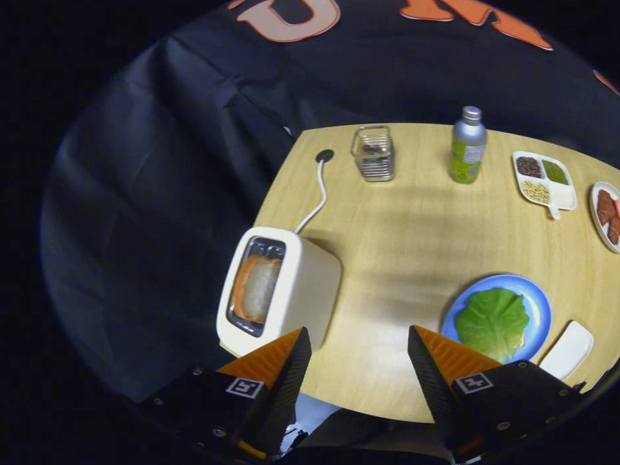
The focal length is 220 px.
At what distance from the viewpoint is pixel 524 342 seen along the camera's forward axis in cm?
18.0

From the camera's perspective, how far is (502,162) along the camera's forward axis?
0.333m

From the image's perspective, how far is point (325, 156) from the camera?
60.0 centimetres

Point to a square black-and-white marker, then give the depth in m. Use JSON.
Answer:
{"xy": [245, 387], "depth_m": 0.064}

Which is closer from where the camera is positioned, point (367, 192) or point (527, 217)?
point (527, 217)

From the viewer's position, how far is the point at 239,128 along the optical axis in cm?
81.0

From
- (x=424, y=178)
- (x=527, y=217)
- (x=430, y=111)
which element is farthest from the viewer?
(x=430, y=111)

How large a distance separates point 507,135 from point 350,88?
0.524m

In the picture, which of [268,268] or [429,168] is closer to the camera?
[268,268]

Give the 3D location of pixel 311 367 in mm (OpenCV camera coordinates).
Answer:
(-13, 313, 371)

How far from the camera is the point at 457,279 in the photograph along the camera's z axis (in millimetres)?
308

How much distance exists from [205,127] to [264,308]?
0.860 m

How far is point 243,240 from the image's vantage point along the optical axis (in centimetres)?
35.9

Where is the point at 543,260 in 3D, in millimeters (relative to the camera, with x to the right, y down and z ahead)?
(415, 53, 222)

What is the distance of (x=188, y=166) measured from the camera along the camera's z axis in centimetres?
70.8

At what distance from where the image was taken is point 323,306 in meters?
0.356

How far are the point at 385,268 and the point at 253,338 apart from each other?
0.271 meters

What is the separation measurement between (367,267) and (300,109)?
848mm

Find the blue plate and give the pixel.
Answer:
[542,304]
